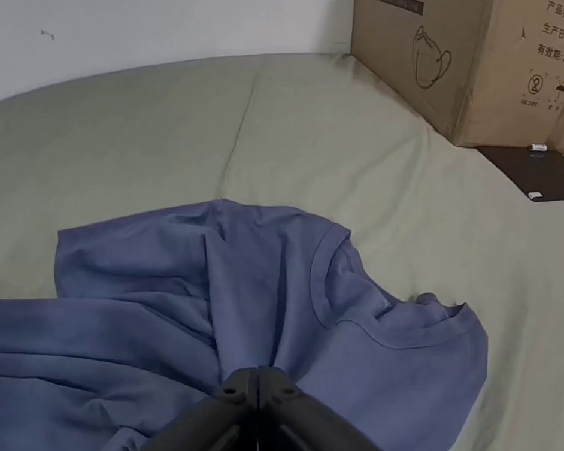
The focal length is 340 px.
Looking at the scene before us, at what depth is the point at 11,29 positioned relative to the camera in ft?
2.26

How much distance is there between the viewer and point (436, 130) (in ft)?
1.96

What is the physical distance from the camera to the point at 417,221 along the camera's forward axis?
392 millimetres

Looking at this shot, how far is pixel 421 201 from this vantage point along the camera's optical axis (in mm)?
421

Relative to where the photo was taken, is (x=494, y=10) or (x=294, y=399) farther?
(x=494, y=10)

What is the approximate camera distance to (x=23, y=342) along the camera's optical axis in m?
0.23

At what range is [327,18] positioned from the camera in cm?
91.0

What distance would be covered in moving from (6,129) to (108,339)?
703 millimetres

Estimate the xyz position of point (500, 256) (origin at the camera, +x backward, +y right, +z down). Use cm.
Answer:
(-35.3, 26.2, 3.5)

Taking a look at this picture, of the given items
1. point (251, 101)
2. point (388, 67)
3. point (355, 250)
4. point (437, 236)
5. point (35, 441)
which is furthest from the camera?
point (388, 67)

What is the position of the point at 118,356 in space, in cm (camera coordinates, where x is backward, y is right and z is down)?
(-23.9, -13.0, 10.5)

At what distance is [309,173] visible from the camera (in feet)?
1.49

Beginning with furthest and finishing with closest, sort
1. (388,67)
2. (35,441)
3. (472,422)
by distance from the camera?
(388,67) > (472,422) > (35,441)

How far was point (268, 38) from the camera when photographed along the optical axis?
0.92m

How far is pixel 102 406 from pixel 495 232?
1.514ft

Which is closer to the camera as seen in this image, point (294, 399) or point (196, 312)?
point (294, 399)

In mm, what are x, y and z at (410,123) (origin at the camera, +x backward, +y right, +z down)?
(-599, 244, -193)

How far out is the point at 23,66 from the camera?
77.6 centimetres

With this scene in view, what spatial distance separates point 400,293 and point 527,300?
0.16 m

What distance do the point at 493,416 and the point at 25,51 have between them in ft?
4.24

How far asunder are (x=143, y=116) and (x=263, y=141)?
26.1 cm

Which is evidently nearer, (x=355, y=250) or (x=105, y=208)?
(x=355, y=250)

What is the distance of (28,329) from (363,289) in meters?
0.30
